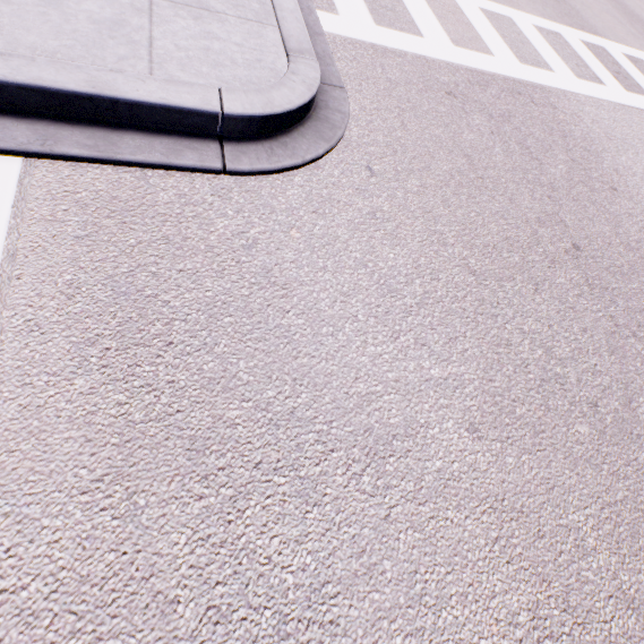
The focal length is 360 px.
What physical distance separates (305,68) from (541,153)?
3.37m

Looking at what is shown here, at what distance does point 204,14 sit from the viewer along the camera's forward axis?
3.44m

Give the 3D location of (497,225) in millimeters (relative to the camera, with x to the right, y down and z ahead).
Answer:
(1808, -1000, 3776)

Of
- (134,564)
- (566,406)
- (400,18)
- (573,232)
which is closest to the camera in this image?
(134,564)

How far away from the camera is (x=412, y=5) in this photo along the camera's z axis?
19.5ft

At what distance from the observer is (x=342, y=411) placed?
7.63 ft

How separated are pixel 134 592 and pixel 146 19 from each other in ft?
13.9

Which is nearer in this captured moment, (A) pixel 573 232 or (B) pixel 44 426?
(B) pixel 44 426

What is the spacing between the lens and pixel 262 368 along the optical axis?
2.29 meters

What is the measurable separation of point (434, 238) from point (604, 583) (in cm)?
271

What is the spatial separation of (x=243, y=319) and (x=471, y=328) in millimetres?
1842

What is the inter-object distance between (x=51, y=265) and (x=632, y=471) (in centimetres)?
431

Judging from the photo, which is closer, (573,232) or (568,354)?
(568,354)

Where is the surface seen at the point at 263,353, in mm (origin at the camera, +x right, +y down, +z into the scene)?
(-383, 201, 2332)

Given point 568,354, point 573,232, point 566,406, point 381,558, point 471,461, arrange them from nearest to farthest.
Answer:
point 381,558 → point 471,461 → point 566,406 → point 568,354 → point 573,232

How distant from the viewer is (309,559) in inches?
75.0

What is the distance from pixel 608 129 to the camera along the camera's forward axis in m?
5.96

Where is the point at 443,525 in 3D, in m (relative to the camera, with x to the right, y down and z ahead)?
(0.71, 1.20, 2.20)

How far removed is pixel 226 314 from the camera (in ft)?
7.79

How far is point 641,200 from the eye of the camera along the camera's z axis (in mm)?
5086

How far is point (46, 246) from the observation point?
7.21 feet

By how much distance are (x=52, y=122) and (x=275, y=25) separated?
2557mm

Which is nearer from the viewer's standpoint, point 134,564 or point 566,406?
point 134,564
